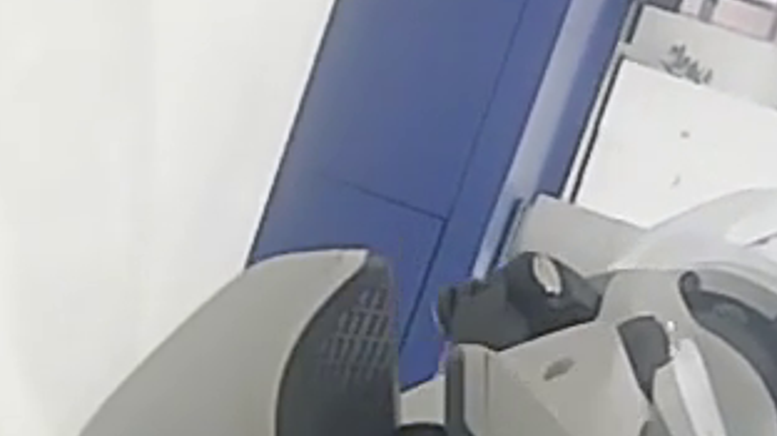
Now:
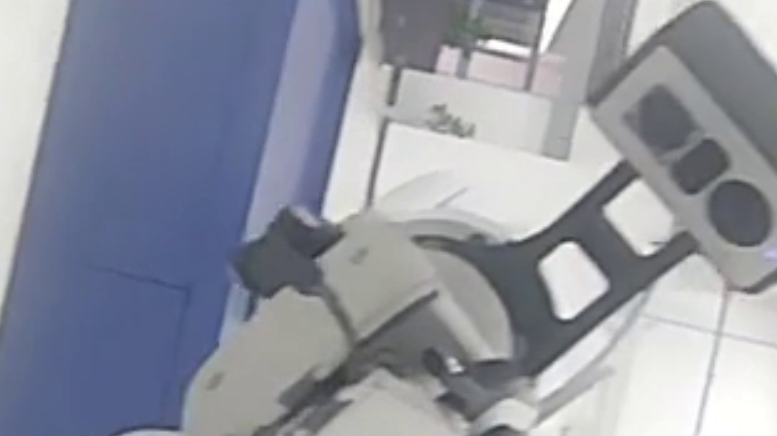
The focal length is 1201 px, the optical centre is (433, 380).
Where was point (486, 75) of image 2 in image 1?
[731, 21]
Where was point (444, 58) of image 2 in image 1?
out of view
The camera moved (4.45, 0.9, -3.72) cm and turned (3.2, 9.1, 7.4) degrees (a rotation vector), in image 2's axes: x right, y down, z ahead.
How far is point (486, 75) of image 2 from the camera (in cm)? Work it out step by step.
Same point in image 1: (731, 21)
Lens distortion: small
With the camera's turn undone = (731, 21) rotated by (-3.2, -9.1, -7.4) degrees = (490, 78)
Shift in x = 490 − 486 = 4 px, too small to triangulate
Depth by eye ≈ 722.3 cm
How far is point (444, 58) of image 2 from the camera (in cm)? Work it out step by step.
Same point in image 1: out of view, so can't triangulate
Depth by eye ≈ 715.9 cm
